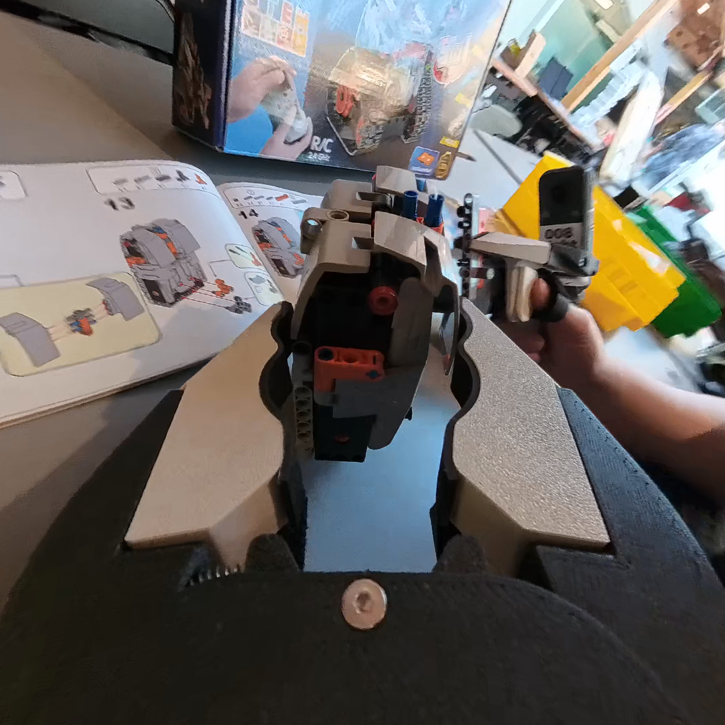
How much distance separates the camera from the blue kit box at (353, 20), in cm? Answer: 25.4 centimetres
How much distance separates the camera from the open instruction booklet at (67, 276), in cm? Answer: 17.0 centimetres
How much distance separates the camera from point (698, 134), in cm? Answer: 344.1 centimetres
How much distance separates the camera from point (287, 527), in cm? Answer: 16.4 centimetres
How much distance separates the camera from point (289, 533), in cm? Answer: 16.5 centimetres
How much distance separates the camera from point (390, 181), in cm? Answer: 12.5 centimetres
